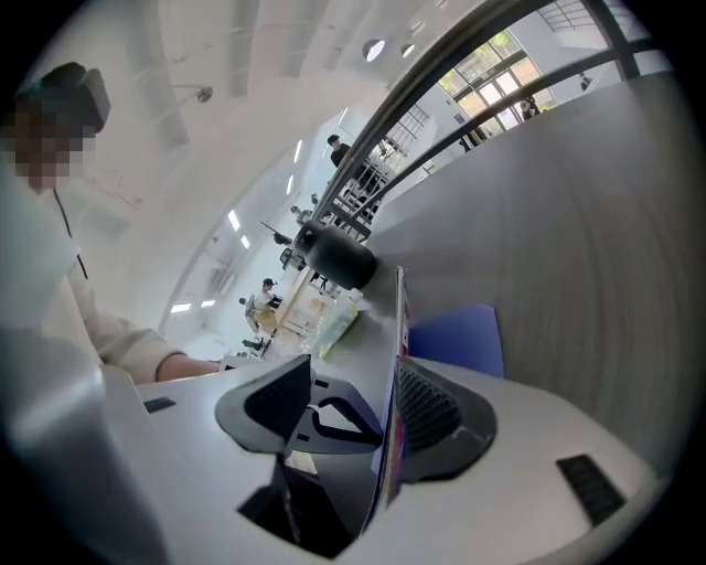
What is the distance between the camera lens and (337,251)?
0.416 m

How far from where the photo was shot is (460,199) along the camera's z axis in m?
0.309

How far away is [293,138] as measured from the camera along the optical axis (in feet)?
8.019

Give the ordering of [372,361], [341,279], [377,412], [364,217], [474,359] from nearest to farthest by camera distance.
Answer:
[474,359], [377,412], [372,361], [341,279], [364,217]

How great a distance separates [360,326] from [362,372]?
0.370 ft

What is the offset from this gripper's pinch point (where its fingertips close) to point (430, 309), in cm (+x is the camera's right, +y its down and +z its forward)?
(12.4, -0.4, 13.7)

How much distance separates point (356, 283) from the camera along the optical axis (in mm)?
460

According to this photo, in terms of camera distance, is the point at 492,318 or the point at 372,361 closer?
the point at 492,318

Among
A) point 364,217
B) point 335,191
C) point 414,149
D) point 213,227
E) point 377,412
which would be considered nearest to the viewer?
point 377,412

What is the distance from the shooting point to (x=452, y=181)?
0.365 metres

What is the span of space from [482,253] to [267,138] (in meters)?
3.551

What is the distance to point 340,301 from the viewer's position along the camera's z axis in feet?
1.309

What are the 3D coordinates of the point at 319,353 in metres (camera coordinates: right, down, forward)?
(-0.096, 0.202, 0.419)

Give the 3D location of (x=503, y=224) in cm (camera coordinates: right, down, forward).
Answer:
(22.3, -8.0, 19.5)

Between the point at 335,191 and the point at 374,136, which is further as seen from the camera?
the point at 335,191

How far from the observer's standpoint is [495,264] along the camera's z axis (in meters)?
0.184

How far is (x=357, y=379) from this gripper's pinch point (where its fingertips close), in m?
0.228

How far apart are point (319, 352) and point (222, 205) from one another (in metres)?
2.634

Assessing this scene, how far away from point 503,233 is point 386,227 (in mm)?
401

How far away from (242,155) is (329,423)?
334.3 cm

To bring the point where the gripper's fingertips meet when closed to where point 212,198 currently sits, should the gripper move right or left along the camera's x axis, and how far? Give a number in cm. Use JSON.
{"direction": "left", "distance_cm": 203.3}

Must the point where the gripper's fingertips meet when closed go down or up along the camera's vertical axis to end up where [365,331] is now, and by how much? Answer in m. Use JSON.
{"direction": "down", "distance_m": 0.063}

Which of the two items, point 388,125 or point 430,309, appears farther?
point 388,125

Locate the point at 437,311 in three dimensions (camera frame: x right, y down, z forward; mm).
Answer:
(123, 50, 232)

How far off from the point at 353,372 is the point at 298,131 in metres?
3.833

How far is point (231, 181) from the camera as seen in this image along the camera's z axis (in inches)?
76.68

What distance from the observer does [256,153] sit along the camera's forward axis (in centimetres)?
212.4
